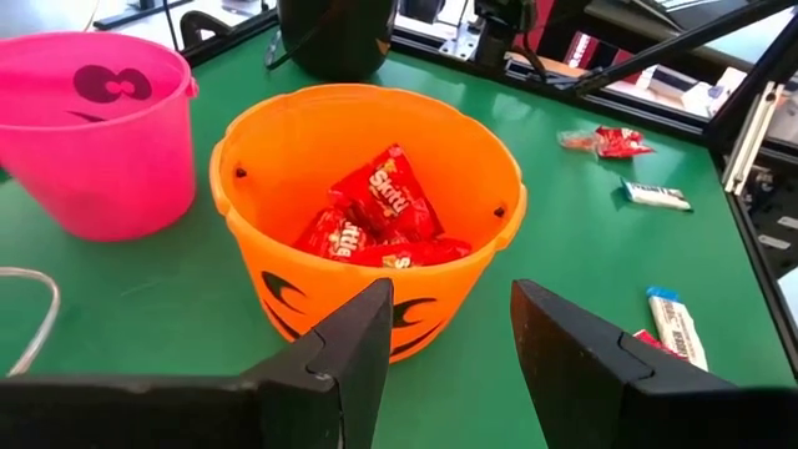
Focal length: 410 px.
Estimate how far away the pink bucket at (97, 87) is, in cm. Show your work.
Physical size ~ 16.7 cm
Edge pixels: (98, 33), (98, 240)
Size in pixels = 240 - 33 = 207 px
Distance from the camera = focal length * physical size / size in pixels = 410 * 16.7 / 207 = 33.1 cm
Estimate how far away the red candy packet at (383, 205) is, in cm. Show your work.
Physical size ~ 6.0 cm
Edge pixels: (354, 220), (421, 187)
Size in pixels = sqrt((421 - 354)**2 + (220 - 187)**2) = 75 px
Distance from the camera = focal length * physical size / size in pixels = 410 * 6.0 / 75 = 32.8 cm
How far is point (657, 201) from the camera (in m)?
0.473
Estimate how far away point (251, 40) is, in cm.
61.6
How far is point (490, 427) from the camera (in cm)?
27.0
